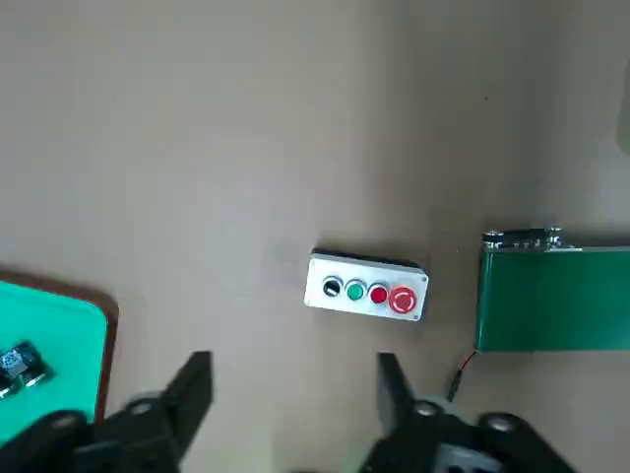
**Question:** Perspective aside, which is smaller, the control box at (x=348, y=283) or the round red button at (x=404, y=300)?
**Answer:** the round red button

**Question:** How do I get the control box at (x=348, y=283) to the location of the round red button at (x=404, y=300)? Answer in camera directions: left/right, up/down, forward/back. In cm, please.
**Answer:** 7.5cm right, then 2.2cm down, then 1.2cm back

